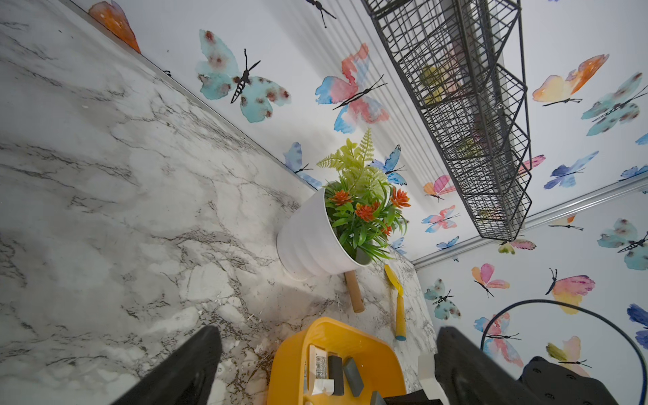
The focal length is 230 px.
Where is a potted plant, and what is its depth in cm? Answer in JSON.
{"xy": [307, 242], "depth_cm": 31.1}
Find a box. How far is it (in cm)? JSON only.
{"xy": [291, 358], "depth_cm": 24.0}
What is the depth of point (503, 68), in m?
0.354
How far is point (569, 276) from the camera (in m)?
0.711
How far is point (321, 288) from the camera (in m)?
0.412
